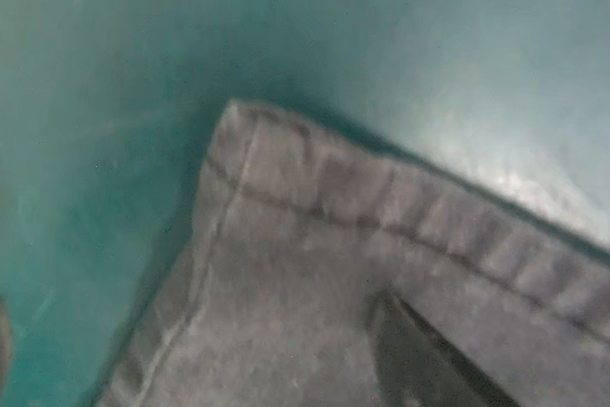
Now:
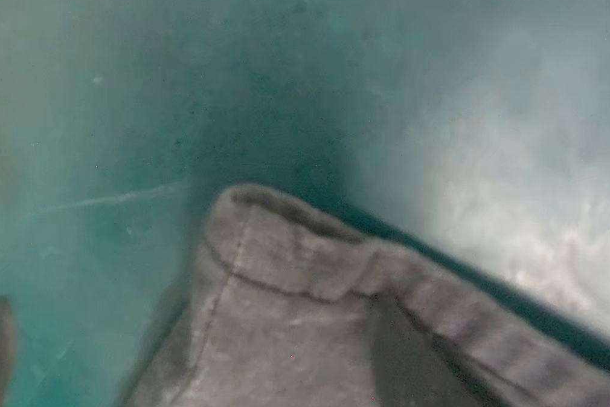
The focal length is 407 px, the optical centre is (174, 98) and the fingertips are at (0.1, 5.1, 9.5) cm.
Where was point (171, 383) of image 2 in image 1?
[171, 322]
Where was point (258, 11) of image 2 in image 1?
out of view
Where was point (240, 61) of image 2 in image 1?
out of view
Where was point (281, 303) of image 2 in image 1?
[290, 222]
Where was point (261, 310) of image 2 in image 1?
[269, 231]
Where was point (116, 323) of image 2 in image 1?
[105, 267]
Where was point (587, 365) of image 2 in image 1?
[591, 261]
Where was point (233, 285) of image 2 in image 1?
[238, 204]
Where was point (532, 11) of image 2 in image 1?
out of view
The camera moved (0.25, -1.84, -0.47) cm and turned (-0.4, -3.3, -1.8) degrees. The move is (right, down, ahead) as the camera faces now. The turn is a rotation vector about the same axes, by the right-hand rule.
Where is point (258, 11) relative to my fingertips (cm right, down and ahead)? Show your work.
Same point in image 1: out of view, so can't triangulate
Depth ≈ 8.9 cm
Right of the camera = (x − centre x) × depth / focal length = (258 − 174) × 8.9 / 407 = 1.8 cm
Down from the camera = (y − centre y) × depth / focal length = (11 − 98) × 8.9 / 407 = -1.9 cm
Offset = (right, down, depth) − fingertips = (1.8, -1.9, 8.9) − (0.1, 5.1, 9.5) = (1.7, -7.0, -0.6) cm
Between the fingers? no
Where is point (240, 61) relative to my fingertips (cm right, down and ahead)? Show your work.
Same point in image 1: out of view, so can't triangulate
Depth ≈ 9.2 cm
Right of the camera = (x − centre x) × depth / focal length = (240 − 174) × 9.2 / 407 = 1.5 cm
Down from the camera = (y − centre y) × depth / focal length = (61 − 98) × 9.2 / 407 = -0.8 cm
Offset = (right, down, depth) − fingertips = (1.5, -0.8, 9.2) − (0.1, 5.1, 9.5) = (1.4, -5.9, -0.3) cm
Between the fingers? no
